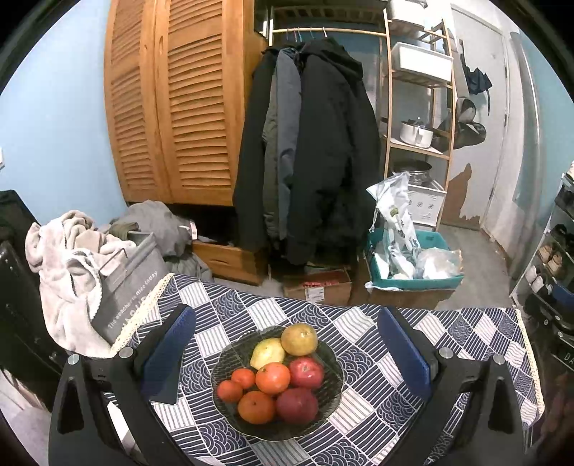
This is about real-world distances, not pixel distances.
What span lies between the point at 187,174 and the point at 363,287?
0.80 metres

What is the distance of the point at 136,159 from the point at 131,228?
16.56 inches

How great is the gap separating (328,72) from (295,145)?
0.26 metres

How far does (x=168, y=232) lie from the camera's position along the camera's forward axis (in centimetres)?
77.5

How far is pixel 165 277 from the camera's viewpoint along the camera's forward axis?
570 mm

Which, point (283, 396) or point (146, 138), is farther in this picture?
point (146, 138)

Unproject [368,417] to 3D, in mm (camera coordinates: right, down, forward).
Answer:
(146, 311, 275)

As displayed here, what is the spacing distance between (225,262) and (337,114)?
78.2 centimetres

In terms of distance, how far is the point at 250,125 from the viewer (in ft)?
2.00

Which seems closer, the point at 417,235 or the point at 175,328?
the point at 175,328

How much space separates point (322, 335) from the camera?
451mm

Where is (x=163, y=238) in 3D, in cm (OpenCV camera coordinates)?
(-47.3, -1.1, 76.0)

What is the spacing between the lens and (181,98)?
61.2 centimetres

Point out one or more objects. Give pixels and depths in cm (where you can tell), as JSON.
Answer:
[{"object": "dark glass bowl", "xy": [331, 362]}, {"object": "grey bag", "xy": [125, 283], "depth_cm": 46.2}, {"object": "cardboard box", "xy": [316, 286], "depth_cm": 85.8}, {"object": "teal crate", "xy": [412, 265], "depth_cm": 66.8}, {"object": "brownish pear", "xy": [299, 339], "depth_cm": 36.3}, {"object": "yellow lemon", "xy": [267, 352], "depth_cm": 37.8}]

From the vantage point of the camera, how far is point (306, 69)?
50.2 cm

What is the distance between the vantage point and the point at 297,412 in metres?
0.27

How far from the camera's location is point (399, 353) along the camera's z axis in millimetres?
75

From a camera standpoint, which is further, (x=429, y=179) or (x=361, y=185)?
(x=429, y=179)
